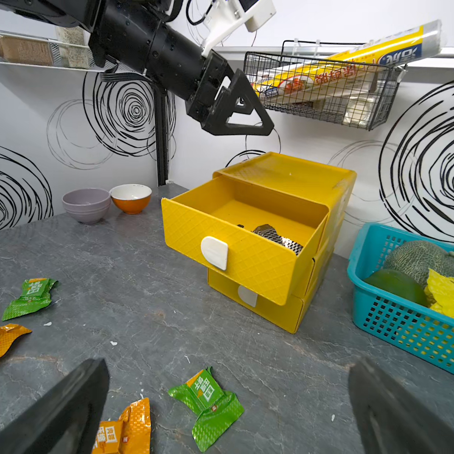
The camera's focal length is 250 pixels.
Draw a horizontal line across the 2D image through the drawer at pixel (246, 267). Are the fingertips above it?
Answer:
No.
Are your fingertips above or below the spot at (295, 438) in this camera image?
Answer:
The fingertips appear above the spot at (295, 438) in the camera image.
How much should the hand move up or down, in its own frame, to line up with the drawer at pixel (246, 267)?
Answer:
Shift 7.8cm down.
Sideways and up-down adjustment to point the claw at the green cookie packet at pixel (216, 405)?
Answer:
That's 1.6cm left and 23.8cm down.
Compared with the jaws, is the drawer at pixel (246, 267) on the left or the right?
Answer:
My answer: right.
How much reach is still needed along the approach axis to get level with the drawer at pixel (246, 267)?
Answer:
The drawer at pixel (246, 267) is 17.3cm ahead.
